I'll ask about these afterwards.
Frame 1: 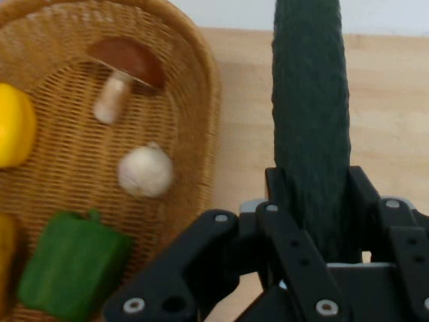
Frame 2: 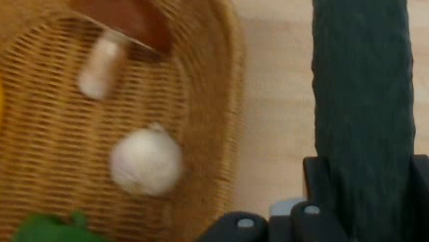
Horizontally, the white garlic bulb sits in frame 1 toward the left.
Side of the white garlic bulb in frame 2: left.
